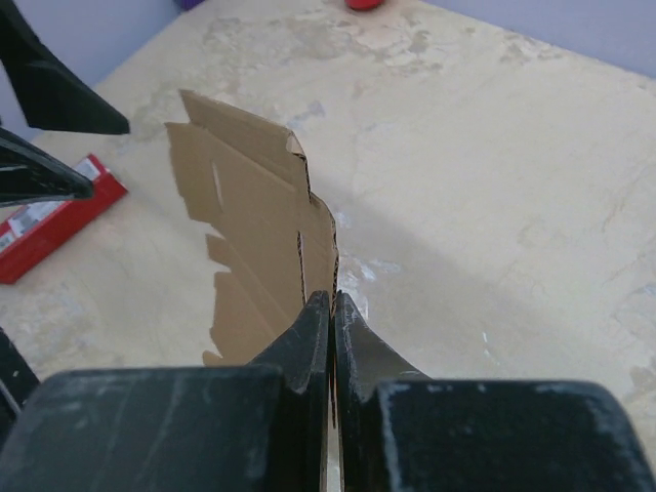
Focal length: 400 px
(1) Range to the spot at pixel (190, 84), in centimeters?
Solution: 59.8 centimeters
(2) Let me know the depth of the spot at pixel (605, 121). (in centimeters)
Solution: 44.9 centimeters
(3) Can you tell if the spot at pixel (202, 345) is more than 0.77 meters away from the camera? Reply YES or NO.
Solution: NO
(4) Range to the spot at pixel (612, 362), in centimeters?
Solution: 34.7 centimeters
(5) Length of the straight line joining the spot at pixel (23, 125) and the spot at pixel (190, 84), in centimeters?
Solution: 26.5 centimeters
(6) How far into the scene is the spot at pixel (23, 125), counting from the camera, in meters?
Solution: 0.607 meters
